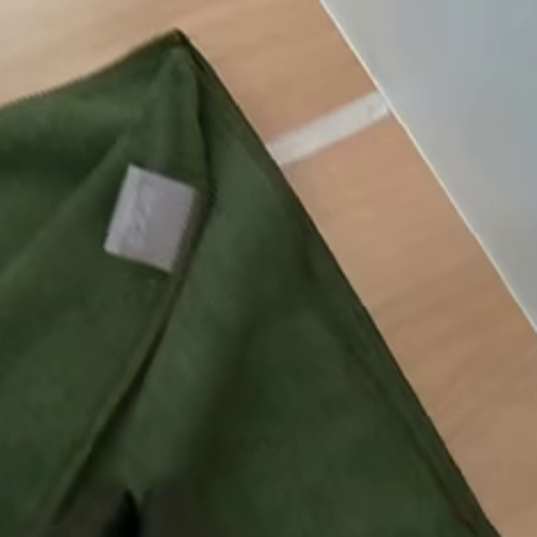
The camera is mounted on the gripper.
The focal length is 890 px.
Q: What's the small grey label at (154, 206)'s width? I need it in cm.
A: My estimate is 2.8 cm.
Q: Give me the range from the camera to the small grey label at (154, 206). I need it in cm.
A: Around 32.7 cm.
